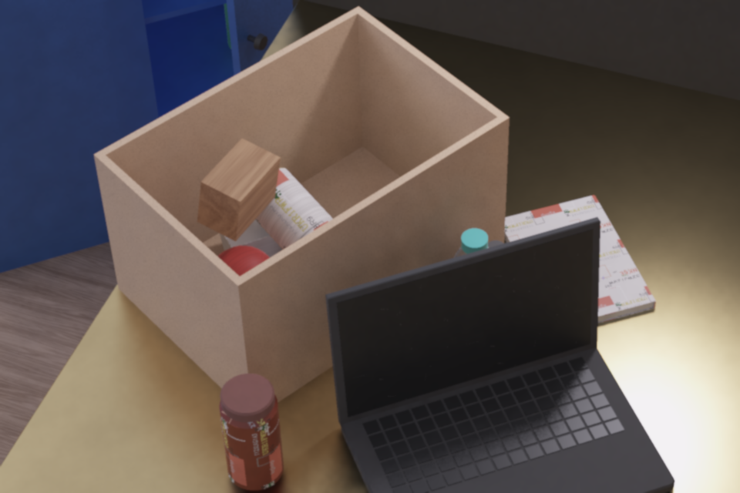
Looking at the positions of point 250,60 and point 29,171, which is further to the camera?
point 29,171

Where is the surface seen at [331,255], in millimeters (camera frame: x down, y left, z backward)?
(9, 41, -1987)

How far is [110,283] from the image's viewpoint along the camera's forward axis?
133.68 inches

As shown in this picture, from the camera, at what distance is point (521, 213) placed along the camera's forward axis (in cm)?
225.4

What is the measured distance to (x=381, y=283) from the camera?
6.338ft

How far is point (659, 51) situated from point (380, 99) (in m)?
0.391

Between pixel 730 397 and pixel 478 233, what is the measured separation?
13.15 inches

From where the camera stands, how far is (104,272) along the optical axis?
11.206 feet

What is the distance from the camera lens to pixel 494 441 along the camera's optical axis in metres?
2.020

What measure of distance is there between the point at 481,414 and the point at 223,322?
303mm

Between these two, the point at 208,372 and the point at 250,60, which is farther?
the point at 250,60

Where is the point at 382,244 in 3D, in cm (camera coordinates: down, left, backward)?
(-0.2, -1.4, -204.2)

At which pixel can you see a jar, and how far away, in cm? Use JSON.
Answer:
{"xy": [251, 431], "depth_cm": 191.6}

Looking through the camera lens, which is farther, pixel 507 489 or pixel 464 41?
pixel 464 41

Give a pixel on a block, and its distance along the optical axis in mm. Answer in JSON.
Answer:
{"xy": [238, 189], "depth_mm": 2034}

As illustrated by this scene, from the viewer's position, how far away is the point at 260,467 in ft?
6.438

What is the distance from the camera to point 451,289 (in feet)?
6.466

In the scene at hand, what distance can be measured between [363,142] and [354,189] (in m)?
0.077

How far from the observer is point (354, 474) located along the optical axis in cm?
200.9
